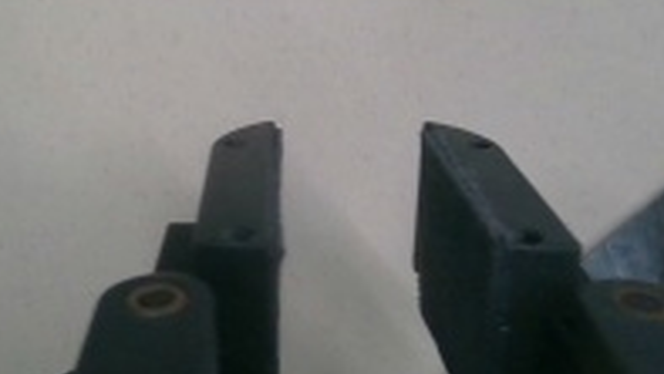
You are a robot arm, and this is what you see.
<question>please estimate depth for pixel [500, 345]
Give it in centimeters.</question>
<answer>7.8 centimeters.</answer>
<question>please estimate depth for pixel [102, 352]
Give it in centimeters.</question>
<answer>6.3 centimeters.</answer>
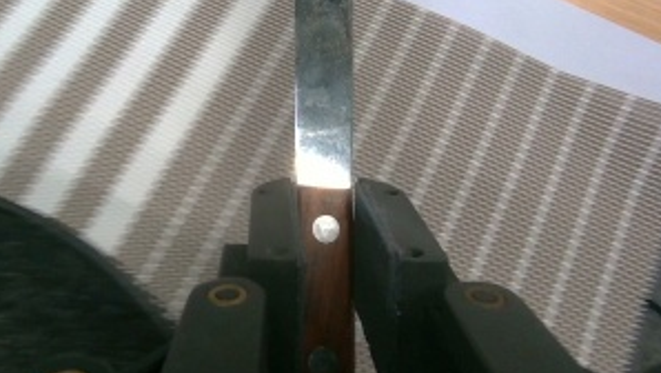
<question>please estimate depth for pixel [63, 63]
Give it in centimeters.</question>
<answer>15.6 centimeters.</answer>
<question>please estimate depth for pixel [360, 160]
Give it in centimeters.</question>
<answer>16.0 centimeters.</answer>
